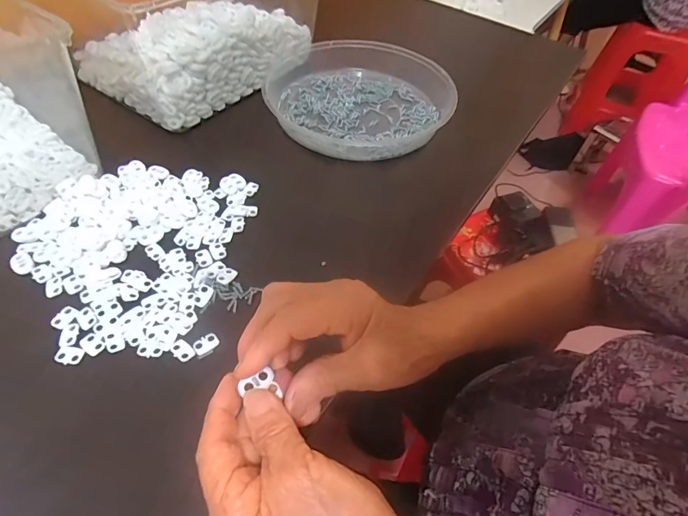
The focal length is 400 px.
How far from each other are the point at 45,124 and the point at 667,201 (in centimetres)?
126.2

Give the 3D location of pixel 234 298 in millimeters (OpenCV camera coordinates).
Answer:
(-91, 34, 334)

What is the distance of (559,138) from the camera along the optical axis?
170.3 cm

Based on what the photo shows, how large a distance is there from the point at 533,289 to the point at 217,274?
258 millimetres

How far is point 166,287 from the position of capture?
0.336 meters

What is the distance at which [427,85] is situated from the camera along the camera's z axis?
1.783ft

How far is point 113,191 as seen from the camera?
401mm

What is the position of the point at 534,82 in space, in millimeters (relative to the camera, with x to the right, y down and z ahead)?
(386, -356, 811)

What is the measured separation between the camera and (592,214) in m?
1.506

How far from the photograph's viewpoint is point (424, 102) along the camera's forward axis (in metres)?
0.534

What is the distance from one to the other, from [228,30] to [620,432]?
0.507m

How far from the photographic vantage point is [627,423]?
8.65 inches

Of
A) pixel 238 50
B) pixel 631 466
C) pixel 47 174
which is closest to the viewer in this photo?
pixel 631 466

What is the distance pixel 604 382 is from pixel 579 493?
0.217 feet

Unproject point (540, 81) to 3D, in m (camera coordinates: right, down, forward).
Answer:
(0.399, -0.359, 0.812)

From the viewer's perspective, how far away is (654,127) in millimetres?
1218

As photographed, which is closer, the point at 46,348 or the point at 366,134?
the point at 46,348

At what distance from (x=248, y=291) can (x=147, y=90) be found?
0.268 metres

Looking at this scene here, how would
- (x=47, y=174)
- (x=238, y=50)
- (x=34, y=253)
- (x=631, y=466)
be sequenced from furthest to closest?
(x=238, y=50) > (x=47, y=174) > (x=34, y=253) > (x=631, y=466)

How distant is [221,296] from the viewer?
13.17 inches

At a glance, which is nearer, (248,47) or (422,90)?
(248,47)

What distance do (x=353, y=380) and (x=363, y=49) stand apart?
50.3 centimetres

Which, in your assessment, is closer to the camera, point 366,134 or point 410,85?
point 366,134
